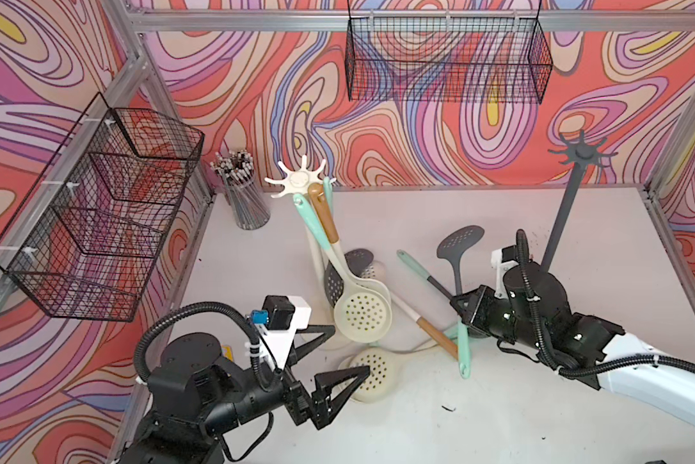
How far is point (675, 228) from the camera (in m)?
1.20
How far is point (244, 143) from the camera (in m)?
1.15
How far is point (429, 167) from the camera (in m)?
1.22
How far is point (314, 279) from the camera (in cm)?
85.9
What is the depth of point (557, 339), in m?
0.62
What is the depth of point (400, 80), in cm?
102.8
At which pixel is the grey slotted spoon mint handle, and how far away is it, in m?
(410, 261), 1.075 m
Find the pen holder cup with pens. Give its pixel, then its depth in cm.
(233, 170), 101.2 cm
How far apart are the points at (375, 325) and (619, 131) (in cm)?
76.4
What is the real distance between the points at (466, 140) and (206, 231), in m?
0.68
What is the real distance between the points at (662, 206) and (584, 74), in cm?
45.3
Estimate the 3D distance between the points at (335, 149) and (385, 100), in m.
0.18
